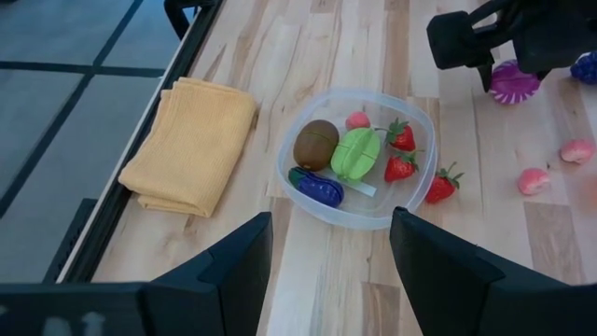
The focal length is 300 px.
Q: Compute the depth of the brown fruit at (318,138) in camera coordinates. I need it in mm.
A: 353 millimeters
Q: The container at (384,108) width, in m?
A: 0.172 meters
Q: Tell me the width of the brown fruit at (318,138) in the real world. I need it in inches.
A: 1.9 inches
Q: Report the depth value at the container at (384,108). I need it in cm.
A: 38.4 centimeters
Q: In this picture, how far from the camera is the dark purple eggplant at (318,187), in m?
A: 0.342 meters
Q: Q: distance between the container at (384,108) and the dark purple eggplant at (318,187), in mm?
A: 137 millimeters
